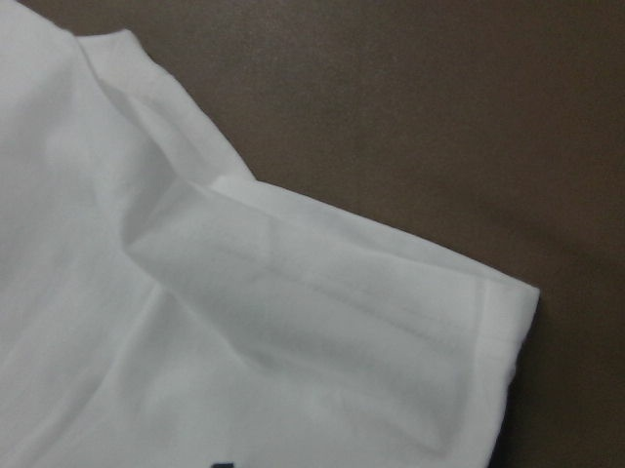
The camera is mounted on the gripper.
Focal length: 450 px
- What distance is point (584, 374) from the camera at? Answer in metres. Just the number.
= 0.13
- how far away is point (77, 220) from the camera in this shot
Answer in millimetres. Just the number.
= 182
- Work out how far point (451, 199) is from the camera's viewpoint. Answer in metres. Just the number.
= 0.15
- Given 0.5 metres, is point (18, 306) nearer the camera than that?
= yes
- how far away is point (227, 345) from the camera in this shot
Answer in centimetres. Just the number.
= 16
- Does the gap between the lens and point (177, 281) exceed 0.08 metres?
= yes
